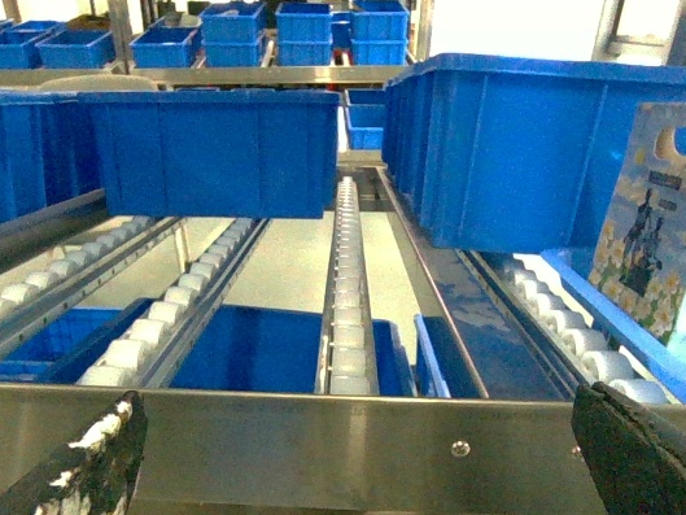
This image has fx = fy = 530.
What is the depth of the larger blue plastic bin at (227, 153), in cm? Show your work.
True size ≈ 31.8 cm
Endpoints: (99, 153), (335, 153)
Apparent size = 335 - 99 = 236 px
Depth = focal length * true size / apparent size = 530 * 31.8 / 236 = 71.4 cm
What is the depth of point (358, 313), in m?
0.421
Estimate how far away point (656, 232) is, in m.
0.340
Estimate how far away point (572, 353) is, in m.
0.368
